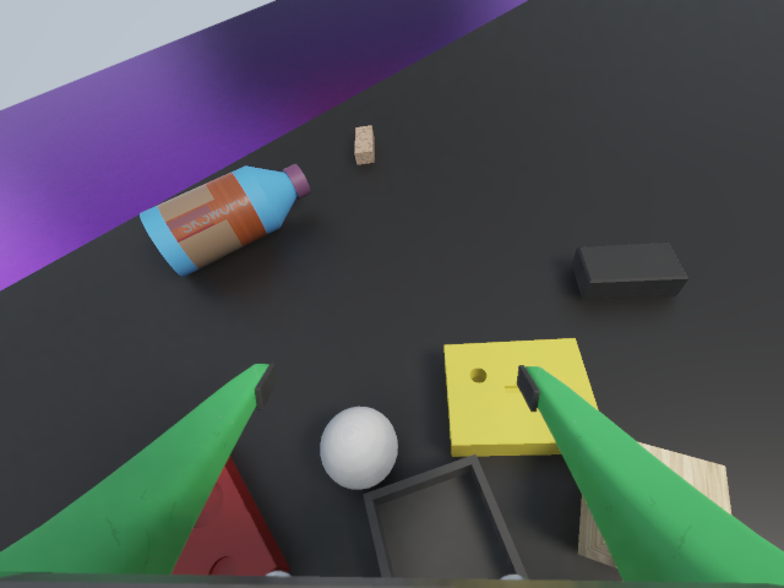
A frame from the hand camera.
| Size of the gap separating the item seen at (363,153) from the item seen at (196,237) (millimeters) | 71 |
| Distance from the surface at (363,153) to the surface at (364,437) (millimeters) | 311 |
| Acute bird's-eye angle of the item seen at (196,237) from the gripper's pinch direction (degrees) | 34 |
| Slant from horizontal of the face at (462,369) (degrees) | 0 |
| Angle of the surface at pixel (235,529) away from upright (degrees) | 90 |
